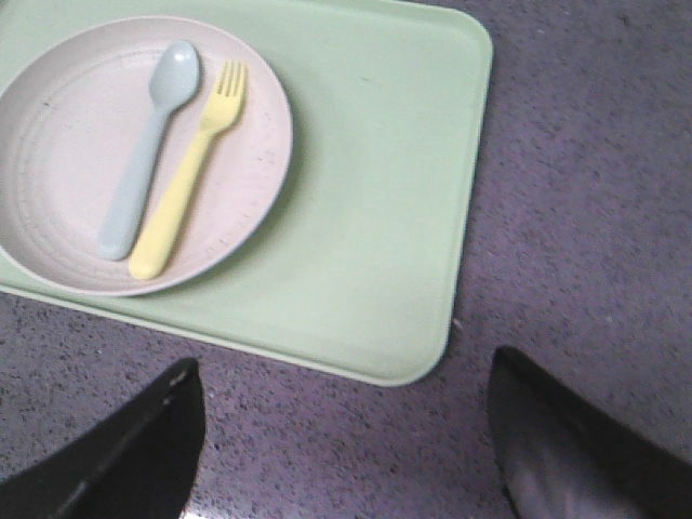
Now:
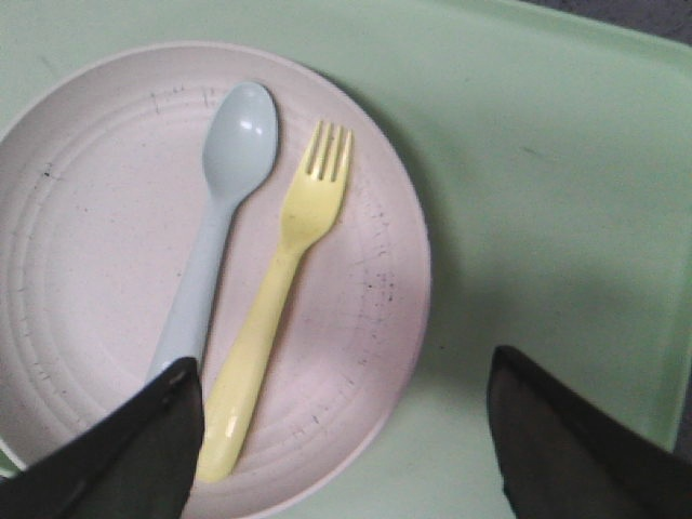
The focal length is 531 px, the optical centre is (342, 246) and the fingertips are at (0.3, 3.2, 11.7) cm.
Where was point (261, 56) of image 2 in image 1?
[189, 22]
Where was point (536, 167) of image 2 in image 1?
[370, 88]
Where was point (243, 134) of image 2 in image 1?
[177, 71]
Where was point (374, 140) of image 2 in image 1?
[261, 69]
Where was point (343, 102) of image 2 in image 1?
[242, 46]
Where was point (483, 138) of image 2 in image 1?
[335, 74]
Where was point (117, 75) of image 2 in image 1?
[96, 40]
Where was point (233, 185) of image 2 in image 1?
[168, 100]
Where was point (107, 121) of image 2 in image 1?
[88, 72]
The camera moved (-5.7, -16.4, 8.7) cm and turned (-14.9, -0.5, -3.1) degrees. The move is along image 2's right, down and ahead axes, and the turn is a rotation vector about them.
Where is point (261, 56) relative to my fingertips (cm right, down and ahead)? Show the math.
In image 1: (189, 22)
Lens distortion: small
Corrected for the turn = (189, 22) rotated by (14.9, 0.5, 3.1) degrees = (187, -174)
Parallax in y = -174 − 56 = -230 px
Pixels from centre = -174 − 246 = -420 px
Depth = (focal length × move down − pixels from centre × move ahead) ÷ parallax = (531 × (-16.4) − (-420) × 8.7) ÷ (-230) = (-8708.4 − (-3654)) ÷ (-230) = -5054.4 ÷ (-230) = 22.0 cm
Right of the camera = (x − centre x) × depth ÷ focal length = (261 − 342) × 22.0 ÷ 531 = -3.4 cm
Down from the camera = (y − centre y) × depth ÷ focal length = (56 − 246) × 22.0 ÷ 531 = -7.9 cm
From the fingertips = (right, down, depth) − fingertips = (-3.4, -7.9, 22.0) − (0.3, 3.2, 11.7) = (-3.7, -11.1, 10.3) cm
Is that point where the fingertips would close? no
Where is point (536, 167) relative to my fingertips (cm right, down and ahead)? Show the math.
In image 1: (370, 88)
Lens distortion: small
Corrected for the turn = (370, 88) rotated by (14.9, 0.5, 3.1) degrees = (392, -77)
Parallax in y = -77 − 167 = -244 px
Pixels from centre = -77 − 246 = -323 px
Depth = (focal length × move down − pixels from centre × move ahead) ÷ parallax = (531 × (-16.4) − (-323) × 8.7) ÷ (-244) = (-8708.4 − (-2810.1)) ÷ (-244) = -5898.3 ÷ (-244) = 24.2 cm
Right of the camera = (x − centre x) × depth ÷ focal length = (536 − 342) × 24.2 ÷ 531 = 8.8 cm
Down from the camera = (y − centre y) × depth ÷ focal length = (167 − 246) × 24.2 ÷ 531 = -3.6 cm
From the fingertips = (right, down, depth) − fingertips = (8.8, -3.6, 24.2) − (0.3, 3.2, 11.7) = (8.5, -6.8, 12.5) cm
Is that point where the fingertips would close? no
